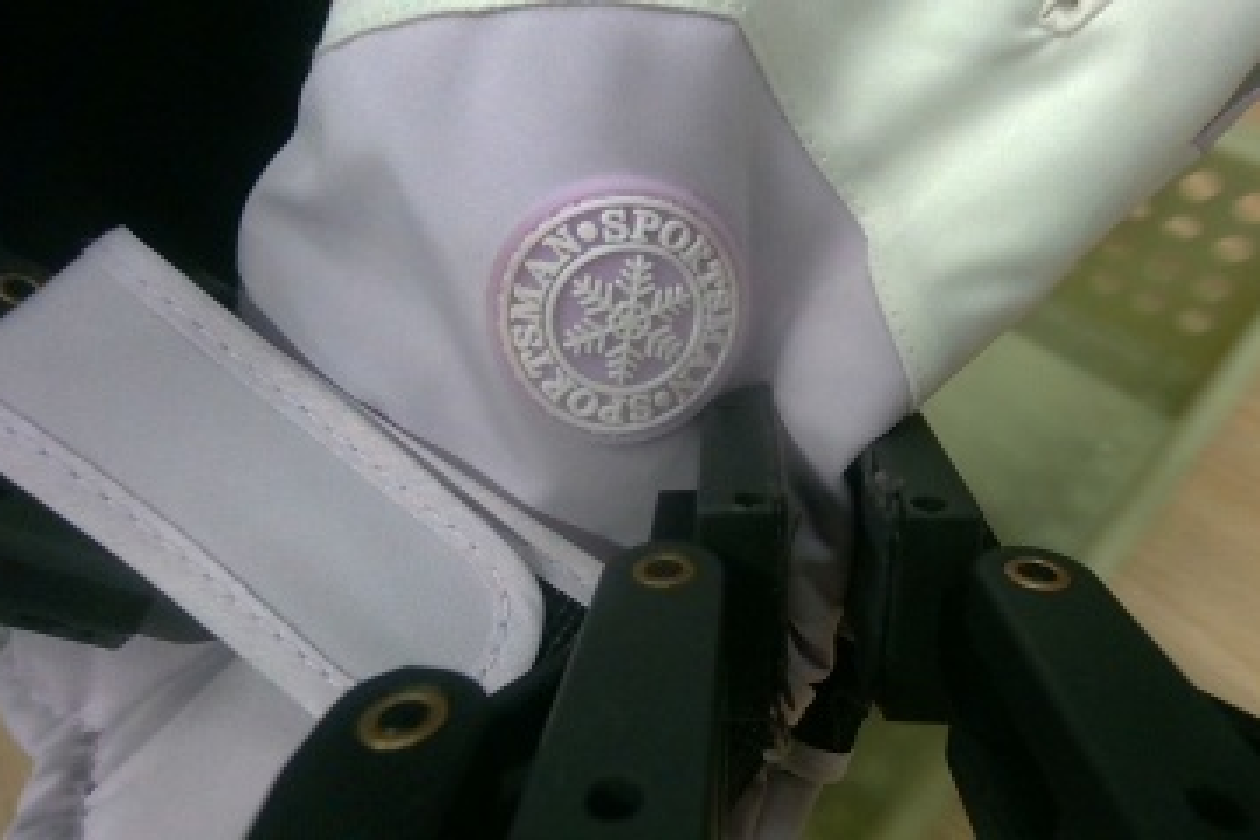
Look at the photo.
[request] Locate a round snowflake badge with one point. Write "NOT_FOUND" for anything that's not in the picture.
[reply] <617, 316>
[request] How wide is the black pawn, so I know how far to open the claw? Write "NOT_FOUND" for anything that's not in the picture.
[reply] NOT_FOUND
